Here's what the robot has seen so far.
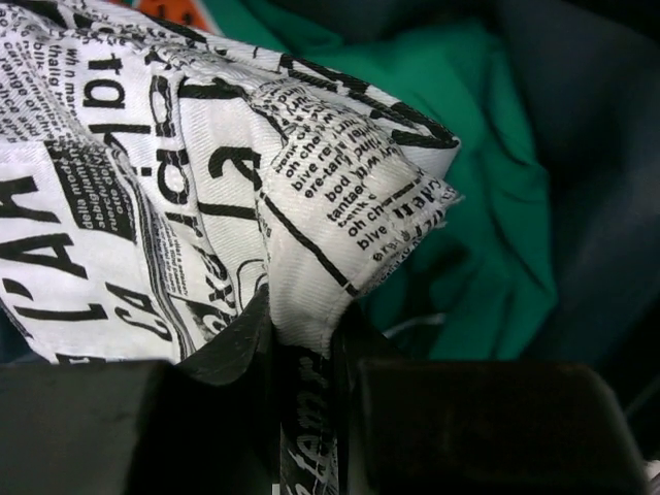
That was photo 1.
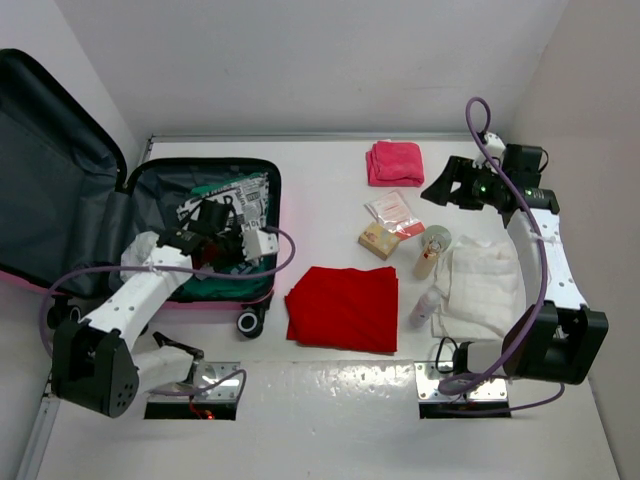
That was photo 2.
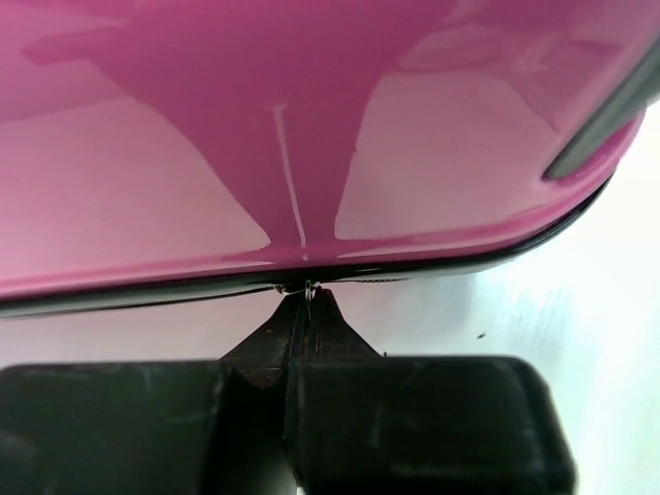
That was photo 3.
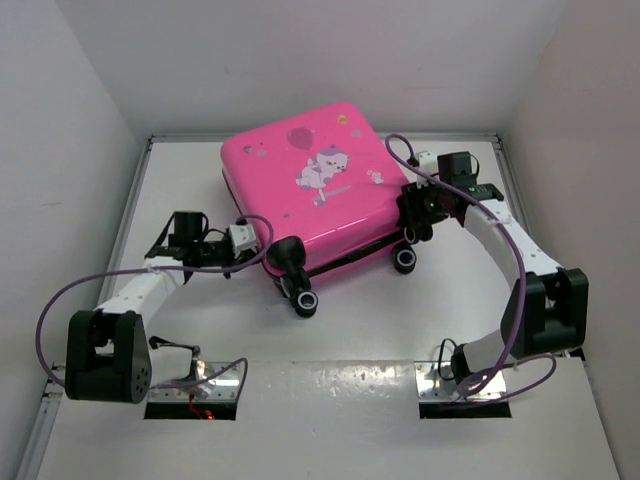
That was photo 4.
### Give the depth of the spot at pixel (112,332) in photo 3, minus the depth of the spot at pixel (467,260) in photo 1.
10.8 centimetres

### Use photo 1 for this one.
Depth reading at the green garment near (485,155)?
about 12.5 centimetres

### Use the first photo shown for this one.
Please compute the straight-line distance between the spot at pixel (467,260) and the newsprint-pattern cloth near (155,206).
about 12.2 centimetres

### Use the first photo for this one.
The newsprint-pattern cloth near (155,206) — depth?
about 16.2 centimetres

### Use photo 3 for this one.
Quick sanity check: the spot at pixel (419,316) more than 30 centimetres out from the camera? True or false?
false

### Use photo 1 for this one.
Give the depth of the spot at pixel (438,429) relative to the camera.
about 3.1 centimetres

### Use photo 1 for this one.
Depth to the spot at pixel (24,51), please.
about 14.9 centimetres

